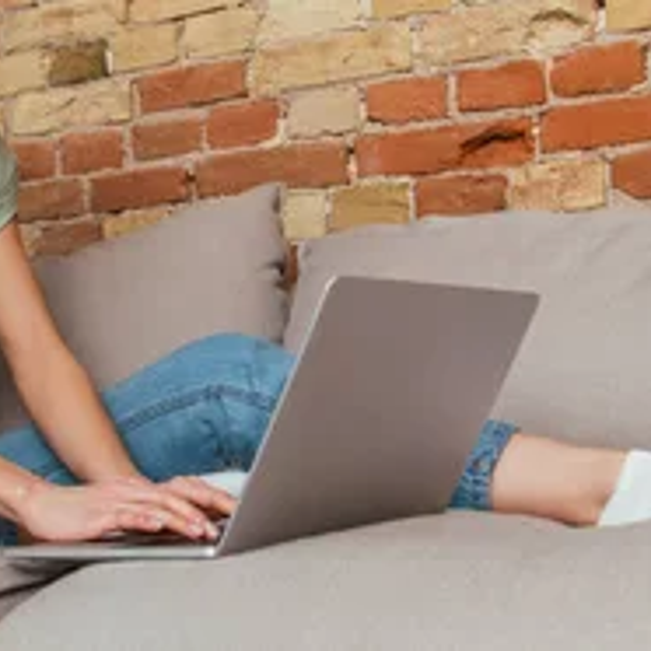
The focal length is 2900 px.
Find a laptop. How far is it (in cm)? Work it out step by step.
Location: (355, 418)
Endpoints: (12, 558), (537, 299)
Size in pixels = √((537 - 12)² + (558 - 299)²) = 585 px
Physical size ≈ 42.4 cm
Depth = focal length · physical size / size in pixels = 2900 · 42.4 / 585 = 210.2 cm
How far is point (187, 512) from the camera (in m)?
2.115
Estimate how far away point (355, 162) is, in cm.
337.4
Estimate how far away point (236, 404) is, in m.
2.436
